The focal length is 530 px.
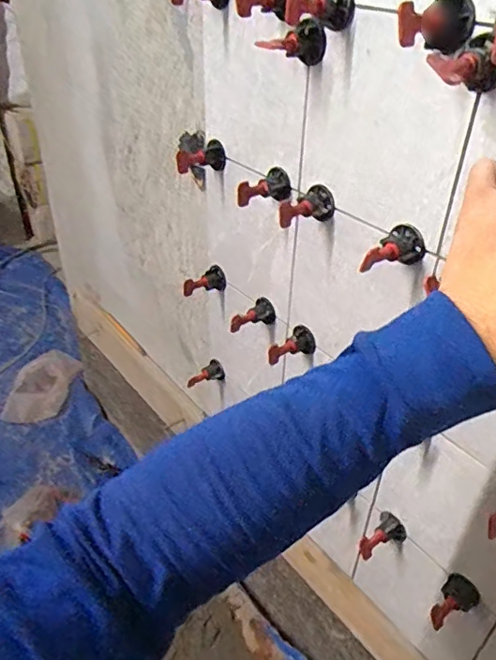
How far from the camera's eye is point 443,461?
0.458 m

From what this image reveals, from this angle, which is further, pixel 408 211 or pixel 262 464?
pixel 408 211

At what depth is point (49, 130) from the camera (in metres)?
1.063

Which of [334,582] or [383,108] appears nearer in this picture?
[383,108]

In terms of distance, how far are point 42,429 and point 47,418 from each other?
0.028 meters

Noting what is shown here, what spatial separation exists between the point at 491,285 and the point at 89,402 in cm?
126.6

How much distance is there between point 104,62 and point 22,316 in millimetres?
1167

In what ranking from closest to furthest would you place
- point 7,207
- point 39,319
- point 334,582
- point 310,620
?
point 334,582 < point 310,620 < point 39,319 < point 7,207

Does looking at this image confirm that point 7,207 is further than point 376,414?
Yes

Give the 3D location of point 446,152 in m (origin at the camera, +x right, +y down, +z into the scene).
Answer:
(0.134, -0.120, 0.353)

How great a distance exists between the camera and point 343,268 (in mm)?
478

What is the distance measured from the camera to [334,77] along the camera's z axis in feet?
1.326

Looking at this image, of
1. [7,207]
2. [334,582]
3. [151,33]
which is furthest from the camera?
[7,207]

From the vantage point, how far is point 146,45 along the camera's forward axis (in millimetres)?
643

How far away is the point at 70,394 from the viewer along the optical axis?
4.529 feet

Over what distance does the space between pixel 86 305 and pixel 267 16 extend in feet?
2.746

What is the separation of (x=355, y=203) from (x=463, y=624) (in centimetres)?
41.6

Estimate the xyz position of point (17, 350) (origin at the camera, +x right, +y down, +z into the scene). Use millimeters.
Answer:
(-697, 62, 1629)

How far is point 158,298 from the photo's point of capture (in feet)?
2.883

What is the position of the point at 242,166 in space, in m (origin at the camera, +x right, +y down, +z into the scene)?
(-0.006, -0.164, 0.531)

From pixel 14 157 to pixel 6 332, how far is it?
631 mm

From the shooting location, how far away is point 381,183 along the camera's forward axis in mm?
409

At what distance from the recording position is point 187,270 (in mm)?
754
